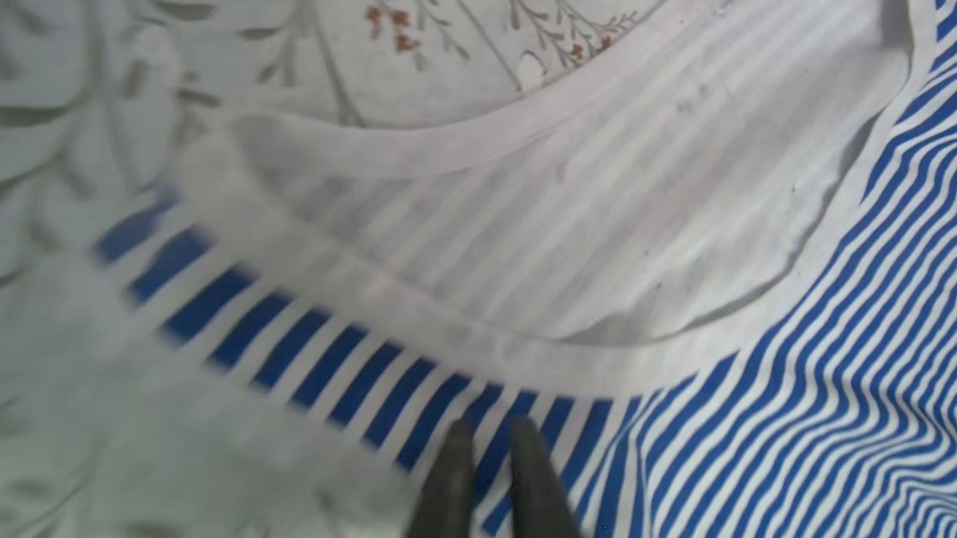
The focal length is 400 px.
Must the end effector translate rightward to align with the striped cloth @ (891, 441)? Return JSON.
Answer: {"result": true}
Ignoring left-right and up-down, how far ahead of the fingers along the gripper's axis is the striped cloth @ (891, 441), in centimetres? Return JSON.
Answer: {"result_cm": 4.3}
